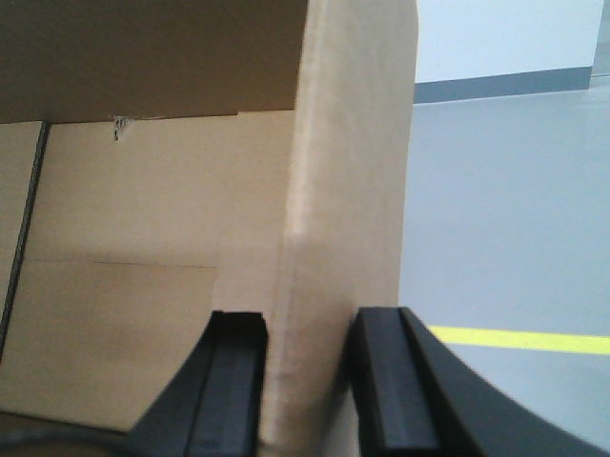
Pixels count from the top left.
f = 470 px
How far off is the point at (348, 396) from whoever took this picture?
0.111 m

Estimate depth: the point at (309, 165).
0.092 m

how much farther is the point at (357, 327) compared to the point at (212, 441)
0.029 m

